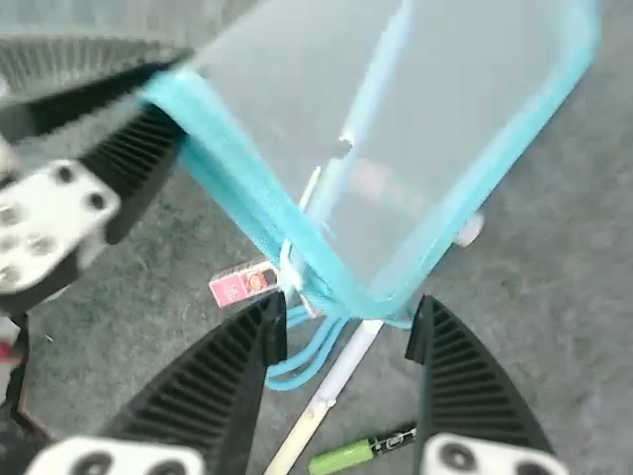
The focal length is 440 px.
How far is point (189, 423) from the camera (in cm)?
8.4
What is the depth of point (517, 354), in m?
0.283
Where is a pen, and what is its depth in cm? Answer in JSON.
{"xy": [361, 453], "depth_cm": 27.5}
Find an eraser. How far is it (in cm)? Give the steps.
Pixel: (238, 284)
Endpoints: (237, 265), (248, 298)
Size in pixels = √((248 − 237)² + (298 − 265)²) = 35 px
Actual size ≈ 2.0 cm
Distance from the camera = focal length × actual size ÷ size in pixels = 440 × 2.0 ÷ 35 = 25.1 cm
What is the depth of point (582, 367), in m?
0.287
